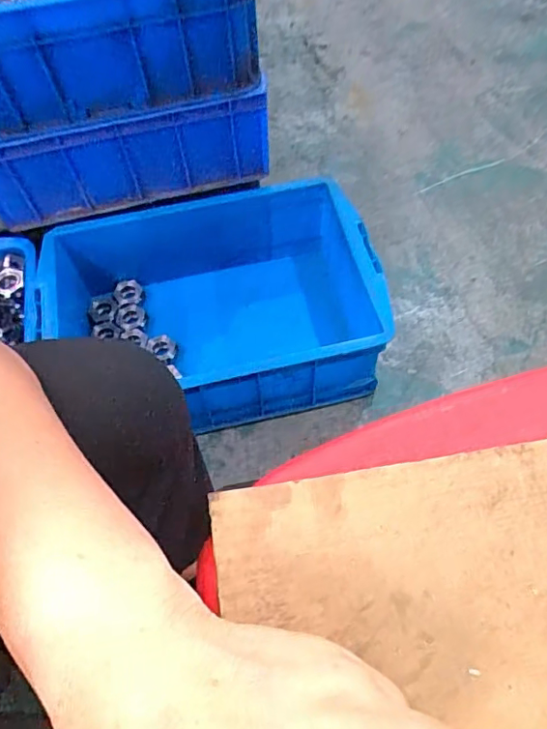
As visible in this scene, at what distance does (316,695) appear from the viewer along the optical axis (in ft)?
0.508

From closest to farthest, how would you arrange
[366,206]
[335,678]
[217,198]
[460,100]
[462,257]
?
[335,678] < [217,198] < [462,257] < [366,206] < [460,100]

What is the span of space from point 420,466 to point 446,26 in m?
1.372

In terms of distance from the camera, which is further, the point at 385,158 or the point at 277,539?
the point at 385,158

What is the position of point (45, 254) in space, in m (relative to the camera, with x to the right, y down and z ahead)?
(-0.340, -0.164, 0.818)

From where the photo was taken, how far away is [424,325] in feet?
2.895

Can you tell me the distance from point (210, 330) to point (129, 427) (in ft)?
1.877

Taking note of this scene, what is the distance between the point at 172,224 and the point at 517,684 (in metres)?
0.776

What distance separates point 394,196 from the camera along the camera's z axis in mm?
1038

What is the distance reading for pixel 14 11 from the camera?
1.958ft

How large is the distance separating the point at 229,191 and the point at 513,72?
809 mm

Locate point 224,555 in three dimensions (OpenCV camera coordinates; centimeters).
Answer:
(-2.0, 7.8, 22.2)

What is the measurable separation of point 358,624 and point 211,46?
0.684 m

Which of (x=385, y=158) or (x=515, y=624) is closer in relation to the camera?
(x=515, y=624)

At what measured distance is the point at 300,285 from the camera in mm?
905

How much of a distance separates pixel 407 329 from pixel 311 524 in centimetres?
69.0

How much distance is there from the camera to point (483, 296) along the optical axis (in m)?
0.899

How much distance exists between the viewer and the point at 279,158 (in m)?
1.082

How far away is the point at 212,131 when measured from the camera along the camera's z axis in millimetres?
748

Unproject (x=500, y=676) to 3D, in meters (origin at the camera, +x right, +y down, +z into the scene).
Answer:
(0.083, 0.114, 0.200)

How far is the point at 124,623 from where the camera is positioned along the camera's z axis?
0.162m

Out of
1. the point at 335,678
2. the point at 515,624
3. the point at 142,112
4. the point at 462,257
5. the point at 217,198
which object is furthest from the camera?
the point at 462,257

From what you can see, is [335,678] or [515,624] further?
[515,624]
